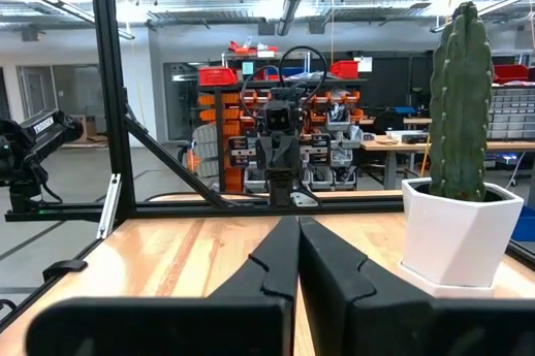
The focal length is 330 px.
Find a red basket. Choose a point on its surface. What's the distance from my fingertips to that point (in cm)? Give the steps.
Where the fingertips would meet: at (295, 228), depth ≈ 10.9 cm
Red basket: at (214, 75), depth ≈ 238.7 cm
Forward = object depth - fingertip depth = 238.7 - 10.9 = 227.8 cm
Right of the fingertips ≈ -35.7 cm
Down from the fingertips ≈ -70.5 cm
Distance = √(forward² + right² + down²) = √(227.8² + (-35.7)² + (-70.5)²) = 241.1 cm
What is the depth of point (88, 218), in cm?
77.7
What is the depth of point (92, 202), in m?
0.822
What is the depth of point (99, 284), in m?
0.496
